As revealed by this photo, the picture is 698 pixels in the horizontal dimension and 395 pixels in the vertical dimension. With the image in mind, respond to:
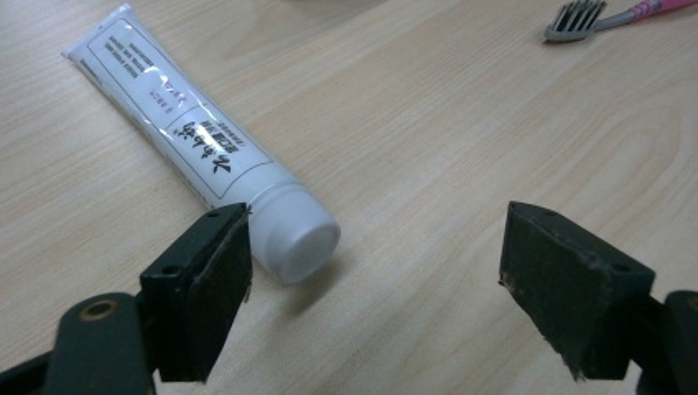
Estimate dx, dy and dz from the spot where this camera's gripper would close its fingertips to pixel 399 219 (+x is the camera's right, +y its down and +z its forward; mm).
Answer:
(10, 1, 26)

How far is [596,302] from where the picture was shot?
6.4 centimetres

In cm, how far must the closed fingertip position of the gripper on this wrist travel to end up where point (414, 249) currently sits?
2.6

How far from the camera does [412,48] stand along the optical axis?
19.8cm

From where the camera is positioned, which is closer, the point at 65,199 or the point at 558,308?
the point at 558,308

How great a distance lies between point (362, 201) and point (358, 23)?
12.6 cm

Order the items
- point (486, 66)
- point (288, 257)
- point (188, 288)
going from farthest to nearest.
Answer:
1. point (486, 66)
2. point (288, 257)
3. point (188, 288)

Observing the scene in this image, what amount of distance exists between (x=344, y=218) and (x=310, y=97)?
0.07 metres

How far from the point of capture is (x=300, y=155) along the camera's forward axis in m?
0.16

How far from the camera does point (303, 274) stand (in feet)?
0.39

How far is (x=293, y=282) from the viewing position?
11.8 centimetres

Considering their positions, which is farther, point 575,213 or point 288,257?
point 575,213

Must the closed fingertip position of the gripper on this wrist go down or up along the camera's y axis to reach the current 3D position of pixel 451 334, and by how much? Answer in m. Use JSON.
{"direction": "down", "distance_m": 0.037}

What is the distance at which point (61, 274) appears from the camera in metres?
0.13

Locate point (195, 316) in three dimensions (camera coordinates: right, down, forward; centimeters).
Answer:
(-2.8, 2.2, 6.5)

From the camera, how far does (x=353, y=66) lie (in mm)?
191

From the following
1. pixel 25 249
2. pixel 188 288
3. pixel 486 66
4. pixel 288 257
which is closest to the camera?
pixel 188 288

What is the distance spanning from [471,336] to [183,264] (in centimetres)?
9.2

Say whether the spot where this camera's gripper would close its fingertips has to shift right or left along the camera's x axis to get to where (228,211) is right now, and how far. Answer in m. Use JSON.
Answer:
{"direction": "left", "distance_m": 0.040}

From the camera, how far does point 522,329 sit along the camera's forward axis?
116 mm

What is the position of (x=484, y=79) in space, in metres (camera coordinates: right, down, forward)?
(0.069, -0.060, 0.182)

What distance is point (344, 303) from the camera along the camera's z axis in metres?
0.12

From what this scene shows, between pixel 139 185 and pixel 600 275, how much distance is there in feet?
0.54

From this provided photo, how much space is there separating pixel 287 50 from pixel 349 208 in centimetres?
11.1

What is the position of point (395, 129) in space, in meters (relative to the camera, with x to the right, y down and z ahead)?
(0.022, -0.032, 0.165)

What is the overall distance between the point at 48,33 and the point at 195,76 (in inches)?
4.38

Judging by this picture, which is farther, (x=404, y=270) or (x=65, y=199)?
(x=65, y=199)
